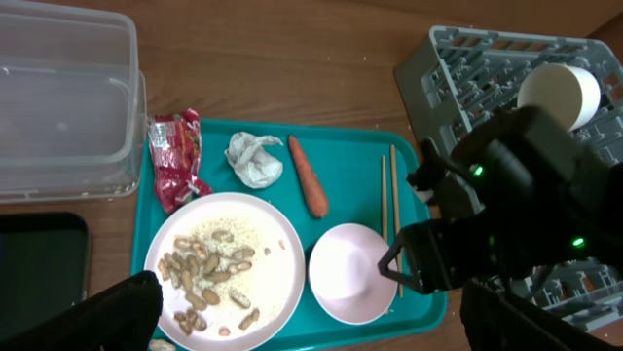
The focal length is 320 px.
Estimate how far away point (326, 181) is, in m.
0.479
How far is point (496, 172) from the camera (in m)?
0.229
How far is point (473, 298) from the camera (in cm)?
9.0
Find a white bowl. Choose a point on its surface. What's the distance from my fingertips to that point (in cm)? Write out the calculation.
Where the fingertips would meet: at (309, 288), depth ≈ 9.5 cm
White bowl: at (353, 292), depth ≈ 42.1 cm
Forward = object depth − fingertip depth = 42.1 − 9.5 = 32.6 cm
Right of the fingertips ≈ 5.6 cm
Down from the fingertips ≈ 12.1 cm
Total distance = √(forward² + right² + down²) = √(32.6² + 5.6² + 12.1²) = 35.2 cm
